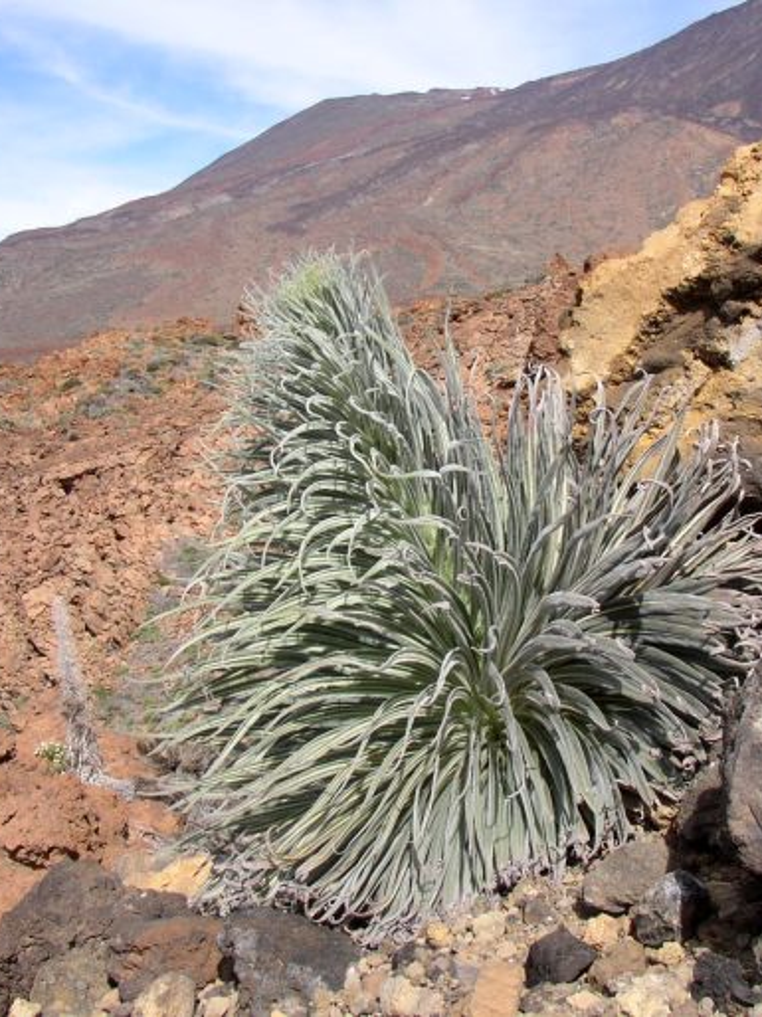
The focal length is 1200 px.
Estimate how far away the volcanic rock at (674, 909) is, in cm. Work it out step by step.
Edges: (694, 877), (641, 943)
Physical size ≈ 16.7 cm
Size in the image = √((694 − 641)² + (943 − 877)²) = 85 px
Depth = focal length × physical size ÷ size in the image = 1200 × 16.7 ÷ 85 = 235.8 cm
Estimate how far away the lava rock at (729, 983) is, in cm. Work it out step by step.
Edges: (692, 984), (751, 984)
Physical size ≈ 10.4 cm
Size in the image = 751 − 692 = 59 px
Depth = focal length × physical size ÷ size in the image = 1200 × 10.4 ÷ 59 = 211.5 cm
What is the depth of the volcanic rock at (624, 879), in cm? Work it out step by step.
Edges: (588, 910), (661, 837)
Physical size ≈ 21.8 cm
Size in the image = √((661 − 588)² + (910 − 837)²) = 103 px
Depth = focal length × physical size ÷ size in the image = 1200 × 21.8 ÷ 103 = 254.0 cm
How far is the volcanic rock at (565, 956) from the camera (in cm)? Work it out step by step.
Edges: (526, 956), (596, 956)
Physical size ≈ 13.9 cm
Size in the image = 596 − 526 = 70 px
Depth = focal length × physical size ÷ size in the image = 1200 × 13.9 ÷ 70 = 238.3 cm
